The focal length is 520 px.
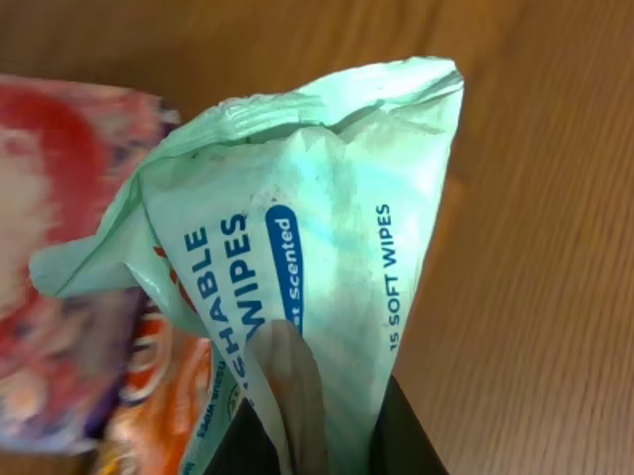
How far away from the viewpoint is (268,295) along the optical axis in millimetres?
75

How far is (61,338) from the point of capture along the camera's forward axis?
0.551 ft

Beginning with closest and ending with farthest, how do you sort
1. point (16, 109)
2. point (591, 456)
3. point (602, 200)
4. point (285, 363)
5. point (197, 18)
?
point (285, 363)
point (16, 109)
point (591, 456)
point (602, 200)
point (197, 18)

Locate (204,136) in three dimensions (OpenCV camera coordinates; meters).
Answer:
(-0.018, -0.017, 0.085)

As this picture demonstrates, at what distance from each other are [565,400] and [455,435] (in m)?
0.049

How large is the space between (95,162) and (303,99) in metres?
0.121

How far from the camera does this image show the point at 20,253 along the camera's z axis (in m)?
0.171

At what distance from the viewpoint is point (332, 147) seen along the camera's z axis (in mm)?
80

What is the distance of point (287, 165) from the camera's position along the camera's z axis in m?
0.078

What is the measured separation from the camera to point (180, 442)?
184 mm

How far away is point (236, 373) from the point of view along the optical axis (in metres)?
0.075

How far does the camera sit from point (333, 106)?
86 mm

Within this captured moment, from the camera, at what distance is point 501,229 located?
0.233 meters

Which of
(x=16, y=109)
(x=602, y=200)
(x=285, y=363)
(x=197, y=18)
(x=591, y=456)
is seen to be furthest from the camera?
(x=197, y=18)

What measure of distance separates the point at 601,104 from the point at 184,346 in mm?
220

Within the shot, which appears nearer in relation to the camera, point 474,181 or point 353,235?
point 353,235

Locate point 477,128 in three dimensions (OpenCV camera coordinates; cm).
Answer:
(7.6, -5.1, 24.4)

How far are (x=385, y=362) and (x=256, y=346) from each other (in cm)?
1.9

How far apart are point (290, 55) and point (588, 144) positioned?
5.83 inches

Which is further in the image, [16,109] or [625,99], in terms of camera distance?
[625,99]

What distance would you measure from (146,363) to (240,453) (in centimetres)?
12.5

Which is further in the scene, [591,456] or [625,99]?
[625,99]

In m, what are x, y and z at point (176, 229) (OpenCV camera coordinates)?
(-0.021, -0.001, 0.078)
